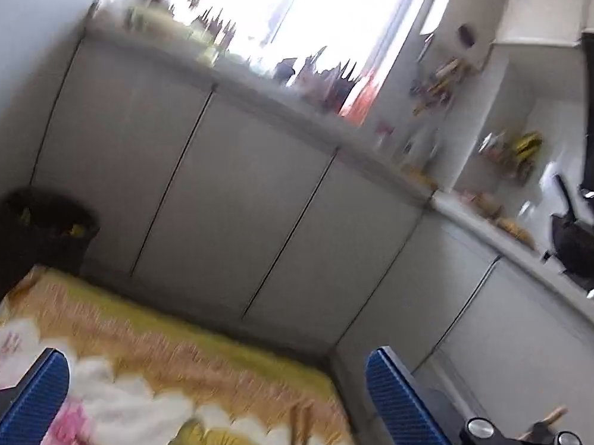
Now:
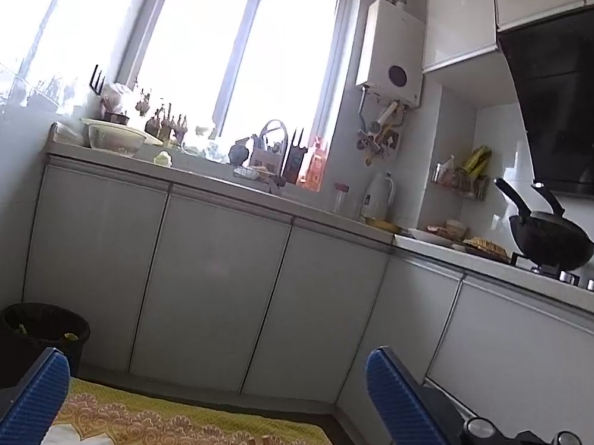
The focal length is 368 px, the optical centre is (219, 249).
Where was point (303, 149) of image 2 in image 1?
[352, 82]
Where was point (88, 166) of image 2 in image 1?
[125, 51]
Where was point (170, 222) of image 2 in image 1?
[207, 124]
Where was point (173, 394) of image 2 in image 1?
[174, 306]
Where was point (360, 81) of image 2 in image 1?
[426, 30]
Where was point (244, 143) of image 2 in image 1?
[291, 63]
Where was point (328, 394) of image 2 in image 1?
[330, 335]
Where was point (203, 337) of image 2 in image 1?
[217, 252]
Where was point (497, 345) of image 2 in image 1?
[515, 341]
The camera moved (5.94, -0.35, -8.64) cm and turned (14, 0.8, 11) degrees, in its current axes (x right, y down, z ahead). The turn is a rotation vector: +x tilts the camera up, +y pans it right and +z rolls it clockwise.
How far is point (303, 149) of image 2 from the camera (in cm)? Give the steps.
Same point in image 1: (352, 82)
Lens distortion: too large to triangulate
Depth ≈ 168.6 cm
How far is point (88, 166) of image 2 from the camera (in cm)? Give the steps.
Same point in image 1: (125, 51)
Lens distortion: too large to triangulate
Depth ≈ 103.6 cm
